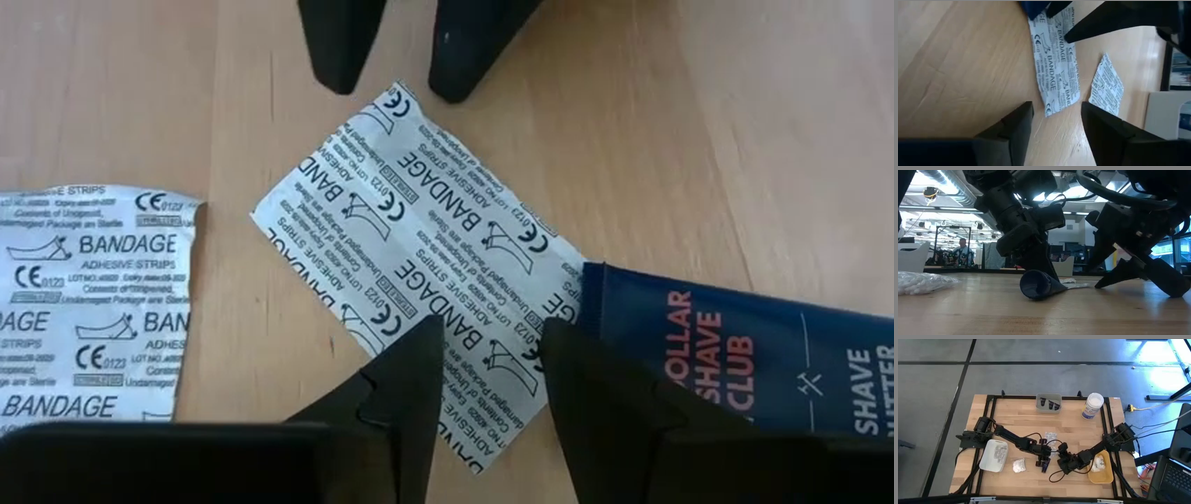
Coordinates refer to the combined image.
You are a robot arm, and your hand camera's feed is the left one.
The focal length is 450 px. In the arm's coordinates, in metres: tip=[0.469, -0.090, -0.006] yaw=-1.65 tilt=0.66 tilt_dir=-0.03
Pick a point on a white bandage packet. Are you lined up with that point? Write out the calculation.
White bandage packet: at (418, 259)
Going straight down, the gripper lands at: (493, 335)
Offset right in the picture ≈ -0.018 m
Offset up in the picture ≈ 0.018 m
Picture right, in the arm's axes = (cos(yaw), sin(yaw)) = (cos(-1.65), sin(-1.65)) = (-0.079, -0.997)
Picture up, in the arm's axes = (-sin(yaw), cos(yaw)) = (0.997, -0.079)
Move = offset right * picture right + offset up * picture up = -0.018 * (-0.079, -0.997) + 0.018 * (0.997, -0.079) = (0.019, 0.017) m
Goal = tip + move = (0.469, -0.090) + (0.019, 0.017) = (0.488, -0.073) m
Distance to move = sqrt(0.019^2 + 0.017^2) = 0.025 m
Lined up (within 0.02 m)? 0.025 >= 0.02, so no
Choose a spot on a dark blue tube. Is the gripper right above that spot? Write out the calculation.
Dark blue tube: at (739, 365)
Going straight down, the gripper lands at: (493, 335)
Offset right in the picture ≈ 0.048 m
Offset up in the picture ≈ -0.009 m
Picture right, in the arm's axes = (cos(yaw), sin(yaw)) = (cos(-1.65), sin(-1.65)) = (-0.079, -0.997)
Picture up, in the arm's axes = (-sin(yaw), cos(yaw)) = (0.997, -0.079)
Move = offset right * picture right + offset up * picture up = 0.048 * (-0.079, -0.997) + (-0.009) * (0.997, -0.079) = (-0.013, -0.047) m
Goal = tip + move = (0.469, -0.090) + (-0.013, -0.047) = (0.456, -0.137) m
Distance to move = sqrt((-0.013)^2 + (-0.047)^2) = 0.049 m
Lined up (within 0.02 m)? 0.049 >= 0.02, so no
